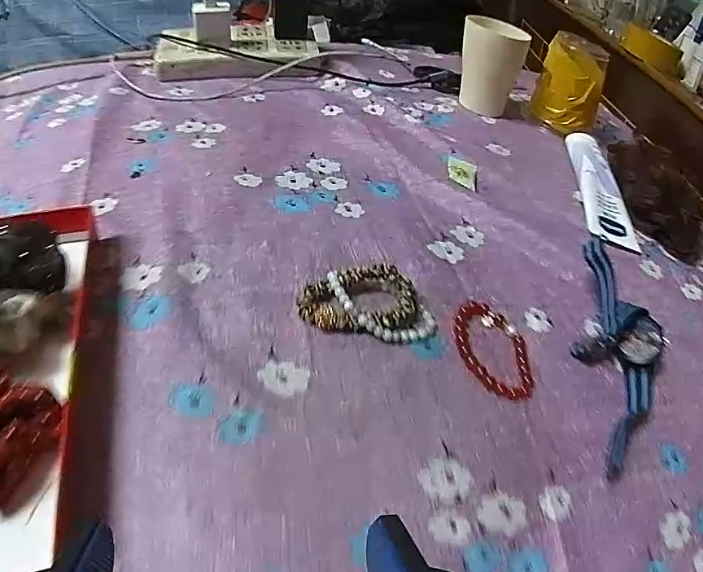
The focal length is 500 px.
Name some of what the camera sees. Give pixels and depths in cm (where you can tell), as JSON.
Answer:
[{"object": "red bead bracelet", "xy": [491, 347]}, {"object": "power strip", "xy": [238, 54], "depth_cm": 50.7}, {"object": "red-rimmed white tray", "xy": [66, 355]}]

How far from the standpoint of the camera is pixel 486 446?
25.4cm

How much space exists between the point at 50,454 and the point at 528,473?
251 mm

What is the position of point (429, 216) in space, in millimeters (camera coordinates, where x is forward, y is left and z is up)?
(385, -61, 55)

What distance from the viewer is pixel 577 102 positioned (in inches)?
20.03

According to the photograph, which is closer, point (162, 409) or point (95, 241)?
point (162, 409)

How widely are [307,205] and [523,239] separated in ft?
0.557

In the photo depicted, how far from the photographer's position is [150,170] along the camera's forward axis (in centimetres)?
38.5

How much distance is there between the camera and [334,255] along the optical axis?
13.27 inches

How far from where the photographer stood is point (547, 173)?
471 mm

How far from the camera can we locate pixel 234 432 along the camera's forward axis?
23.6cm

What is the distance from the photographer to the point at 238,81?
52.0 cm

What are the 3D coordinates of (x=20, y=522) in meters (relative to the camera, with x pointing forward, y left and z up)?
(0.177, 0.153, -0.106)

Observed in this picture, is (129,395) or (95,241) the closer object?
(129,395)

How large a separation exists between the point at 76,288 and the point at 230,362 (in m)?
0.111

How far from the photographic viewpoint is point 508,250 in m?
0.371

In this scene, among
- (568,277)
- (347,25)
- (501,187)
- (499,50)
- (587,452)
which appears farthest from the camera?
(347,25)

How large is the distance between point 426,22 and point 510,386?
3.893ft
